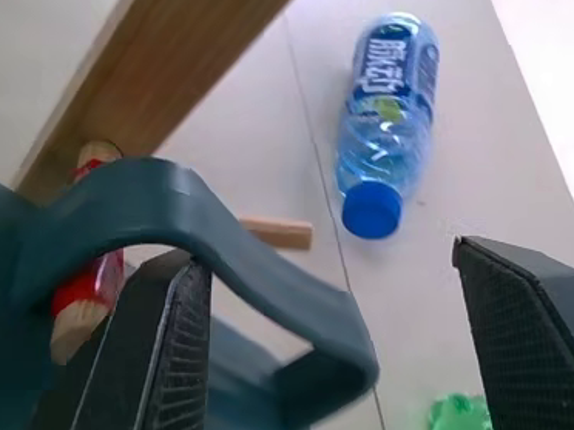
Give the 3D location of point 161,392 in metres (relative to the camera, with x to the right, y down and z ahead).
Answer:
(-0.013, 0.019, 0.063)

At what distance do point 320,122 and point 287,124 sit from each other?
1.10 inches

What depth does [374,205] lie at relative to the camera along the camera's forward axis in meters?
0.394

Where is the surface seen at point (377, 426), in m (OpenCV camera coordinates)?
(0.055, 0.129, 0.373)

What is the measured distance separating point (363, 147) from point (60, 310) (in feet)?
1.130

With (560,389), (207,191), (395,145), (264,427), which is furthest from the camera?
(395,145)

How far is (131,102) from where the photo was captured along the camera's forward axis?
0.146 metres

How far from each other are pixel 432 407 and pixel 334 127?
8.58 inches

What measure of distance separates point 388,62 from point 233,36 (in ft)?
1.135

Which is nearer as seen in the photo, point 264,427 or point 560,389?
point 560,389

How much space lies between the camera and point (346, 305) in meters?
0.151

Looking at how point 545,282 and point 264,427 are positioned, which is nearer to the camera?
point 545,282

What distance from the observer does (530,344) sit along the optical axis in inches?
2.84

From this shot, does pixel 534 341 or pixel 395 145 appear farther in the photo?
pixel 395 145

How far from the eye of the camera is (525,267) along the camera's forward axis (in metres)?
0.077

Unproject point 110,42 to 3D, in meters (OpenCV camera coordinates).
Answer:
(-0.038, -0.037, 0.131)

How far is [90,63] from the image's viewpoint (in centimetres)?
14.1

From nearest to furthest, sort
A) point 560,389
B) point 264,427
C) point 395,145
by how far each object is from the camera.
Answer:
point 560,389 < point 264,427 < point 395,145

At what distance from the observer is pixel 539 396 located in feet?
0.228

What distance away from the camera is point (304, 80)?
19.51 inches

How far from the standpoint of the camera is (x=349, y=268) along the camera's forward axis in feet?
1.358

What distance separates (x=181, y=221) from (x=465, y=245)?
0.044 m

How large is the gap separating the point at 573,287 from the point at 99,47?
4.38 inches
